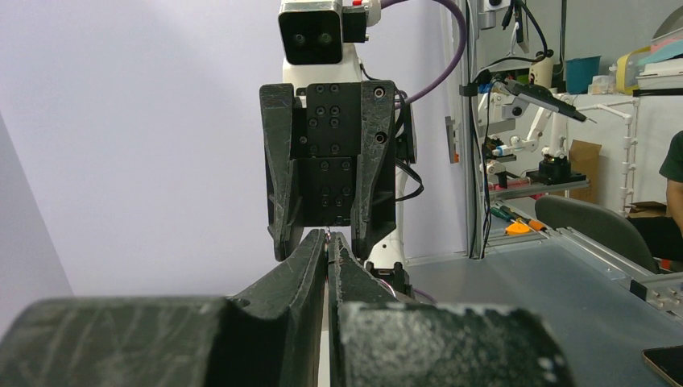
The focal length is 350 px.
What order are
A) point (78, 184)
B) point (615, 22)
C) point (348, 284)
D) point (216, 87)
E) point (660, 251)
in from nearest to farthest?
point (348, 284), point (216, 87), point (78, 184), point (660, 251), point (615, 22)

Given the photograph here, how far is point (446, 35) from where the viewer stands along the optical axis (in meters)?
0.779

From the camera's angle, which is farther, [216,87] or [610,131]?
[610,131]

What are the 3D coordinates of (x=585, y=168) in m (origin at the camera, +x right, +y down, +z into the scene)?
(1.803, -0.211, 2.524)

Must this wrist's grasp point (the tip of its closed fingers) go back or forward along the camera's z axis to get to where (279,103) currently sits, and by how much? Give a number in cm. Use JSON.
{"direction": "forward", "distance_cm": 7.7}

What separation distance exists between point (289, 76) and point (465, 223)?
0.725 meters

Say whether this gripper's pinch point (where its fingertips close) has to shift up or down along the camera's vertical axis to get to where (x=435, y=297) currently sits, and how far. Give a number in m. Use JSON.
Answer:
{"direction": "down", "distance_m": 0.191}

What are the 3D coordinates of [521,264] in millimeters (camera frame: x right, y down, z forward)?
(422, 154, 804)

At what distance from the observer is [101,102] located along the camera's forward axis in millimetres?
782

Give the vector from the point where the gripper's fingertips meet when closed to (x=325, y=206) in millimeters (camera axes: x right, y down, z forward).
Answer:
(-4, -11, 94)

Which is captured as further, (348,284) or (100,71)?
(100,71)

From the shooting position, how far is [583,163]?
252.2 centimetres

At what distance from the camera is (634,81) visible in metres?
2.302

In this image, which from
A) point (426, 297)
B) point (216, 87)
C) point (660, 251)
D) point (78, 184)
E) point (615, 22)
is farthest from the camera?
point (615, 22)

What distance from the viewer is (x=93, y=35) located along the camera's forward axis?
0.745 meters

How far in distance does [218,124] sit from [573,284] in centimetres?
83.5

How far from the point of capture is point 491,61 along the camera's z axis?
72.6 centimetres

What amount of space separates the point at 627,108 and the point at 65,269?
3026 millimetres

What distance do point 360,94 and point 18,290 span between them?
0.941m

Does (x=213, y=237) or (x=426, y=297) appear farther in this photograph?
(x=213, y=237)

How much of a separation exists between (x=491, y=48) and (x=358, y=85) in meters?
0.626

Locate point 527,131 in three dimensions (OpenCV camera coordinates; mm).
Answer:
(723, -256, 1328)

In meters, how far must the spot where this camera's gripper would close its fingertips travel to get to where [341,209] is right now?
0.093

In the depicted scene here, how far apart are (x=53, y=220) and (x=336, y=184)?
0.943 m

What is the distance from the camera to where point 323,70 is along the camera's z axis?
0.843ft

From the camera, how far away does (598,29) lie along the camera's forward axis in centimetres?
277.9

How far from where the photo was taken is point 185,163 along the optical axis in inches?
32.39
